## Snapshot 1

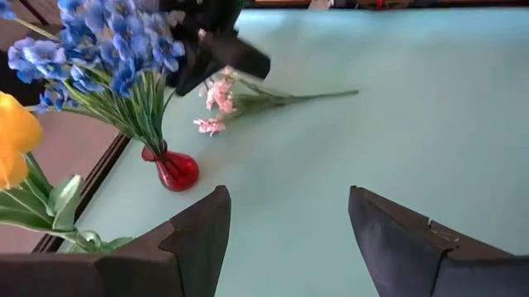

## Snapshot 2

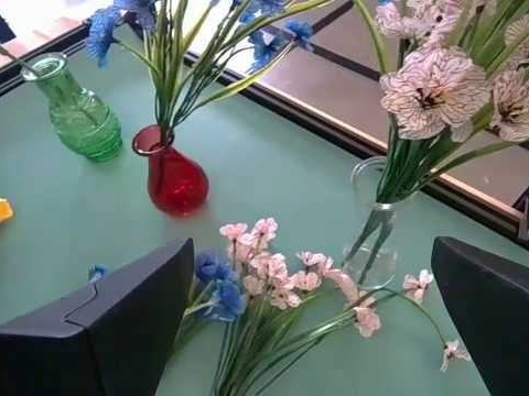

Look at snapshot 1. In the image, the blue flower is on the left.
